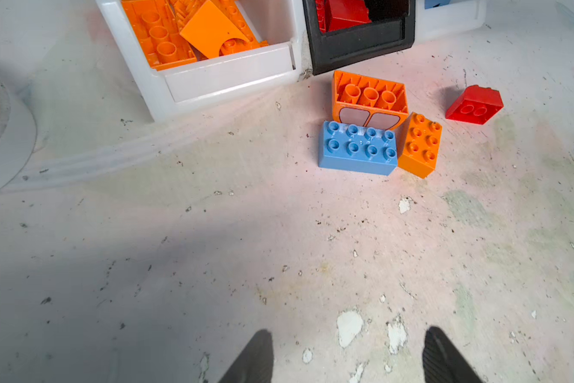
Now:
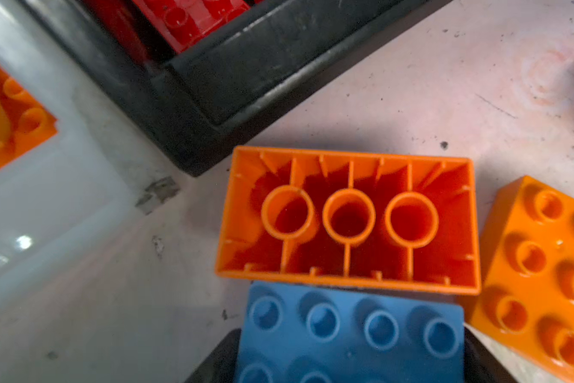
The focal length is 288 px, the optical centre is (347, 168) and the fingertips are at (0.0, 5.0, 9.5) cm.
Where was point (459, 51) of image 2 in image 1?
[402, 72]
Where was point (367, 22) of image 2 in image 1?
[376, 45]
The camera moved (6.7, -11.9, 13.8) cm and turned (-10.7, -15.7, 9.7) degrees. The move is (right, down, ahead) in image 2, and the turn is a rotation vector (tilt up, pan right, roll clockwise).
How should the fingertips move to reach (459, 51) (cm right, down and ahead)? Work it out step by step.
Same point in image 1: (402, 72)
Lens distortion: small, but non-square pixels can throw off triangulation
Depth ≈ 12.7 cm
Right of the camera ≈ 5.0 cm
Down from the camera ≈ -4.9 cm
From the fingertips = (right, down, depth) − fingertips = (5.0, -4.9, 12.7) − (0.0, 5.0, 9.5) = (5.0, -9.9, 3.2) cm
Would closing now pinch that exact spot? no
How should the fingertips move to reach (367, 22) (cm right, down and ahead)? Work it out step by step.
Same point in image 1: (376, 45)
Lens distortion: small
With the camera's turn undone = (376, 45) rotated by (10.7, 15.7, -9.7) degrees = (437, -47)
Shift in x = 437 − 367 = 70 px
Pixels from centre = 437 − 347 = 90 px
Depth = (focal length × move right − pixels from centre × move ahead) ÷ shift = (288 × 6.7 − 90 × 13.8) ÷ 70 = (1929.6 − 1242) ÷ 70 = 687.6 ÷ 70 = 9.8 cm
Right of the camera ≈ 0.7 cm
Down from the camera ≈ -4.7 cm
From the fingertips = (right, down, depth) − fingertips = (0.7, -4.7, 9.8) − (0.0, 5.0, 9.5) = (0.7, -9.7, 0.3) cm
Would closing now pinch that exact spot? no
